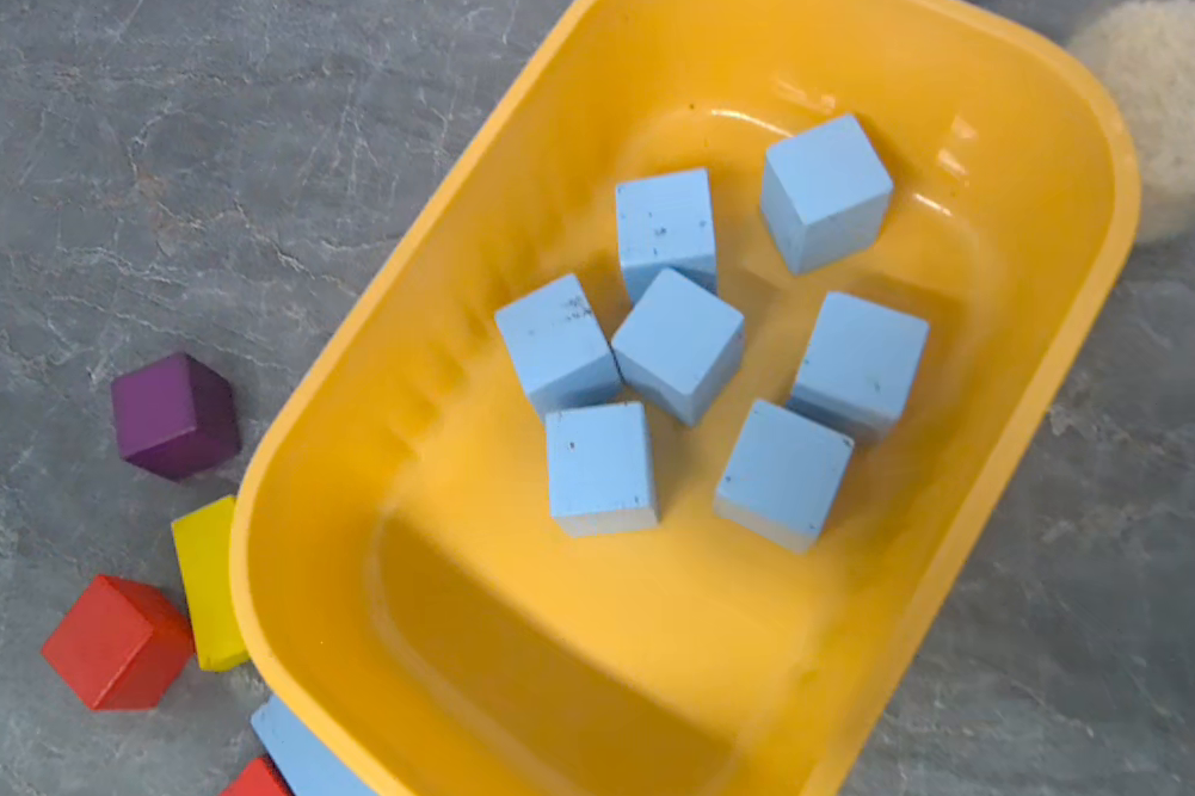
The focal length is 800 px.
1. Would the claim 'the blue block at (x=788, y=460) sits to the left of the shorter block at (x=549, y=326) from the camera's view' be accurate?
No.
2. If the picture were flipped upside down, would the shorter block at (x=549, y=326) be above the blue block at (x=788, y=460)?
No.
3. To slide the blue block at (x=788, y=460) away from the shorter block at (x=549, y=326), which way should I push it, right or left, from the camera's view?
Right.
